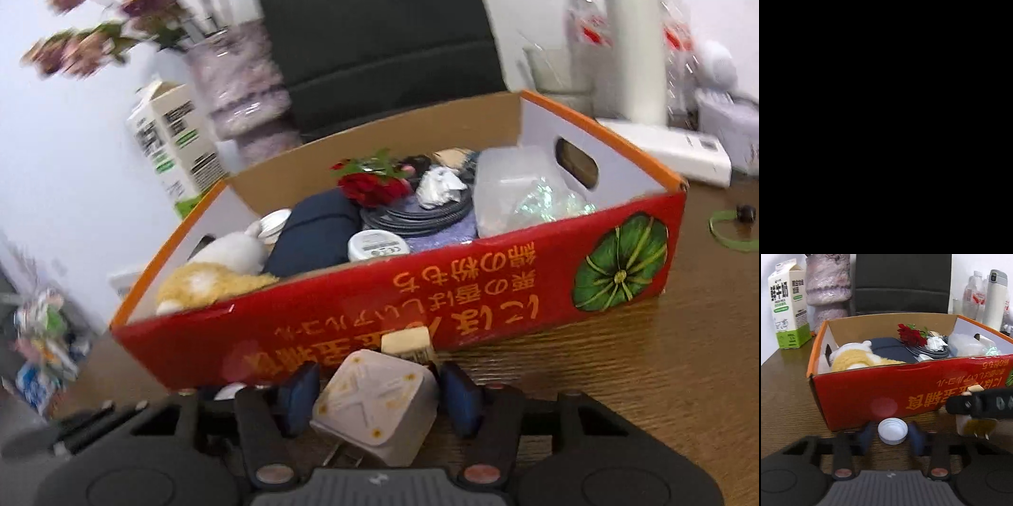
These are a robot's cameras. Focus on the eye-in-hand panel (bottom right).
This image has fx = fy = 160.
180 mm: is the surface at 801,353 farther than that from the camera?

Yes.

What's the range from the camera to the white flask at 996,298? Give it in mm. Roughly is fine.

360 mm.

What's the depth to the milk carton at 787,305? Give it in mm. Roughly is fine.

306 mm.

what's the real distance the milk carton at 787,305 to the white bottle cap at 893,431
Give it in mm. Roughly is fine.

362 mm.

